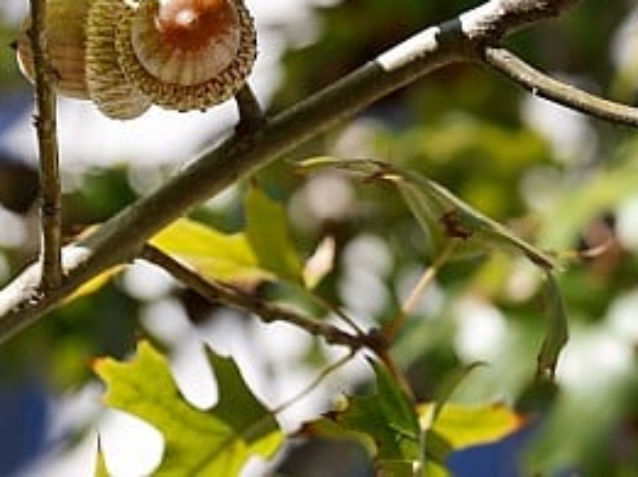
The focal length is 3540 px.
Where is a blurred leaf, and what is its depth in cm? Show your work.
Pixel: (436, 209)
Opposite edges: (301, 162), (553, 267)
Apparent size = √((553 - 301)² + (267 - 162)²) = 273 px
Actual size ≈ 4.5 cm
Distance from the camera = focal length · actual size / apparent size = 3540 · 4.5 / 273 = 58.4 cm
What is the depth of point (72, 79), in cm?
53.1
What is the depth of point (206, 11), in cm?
52.1
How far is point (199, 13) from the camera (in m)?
0.520
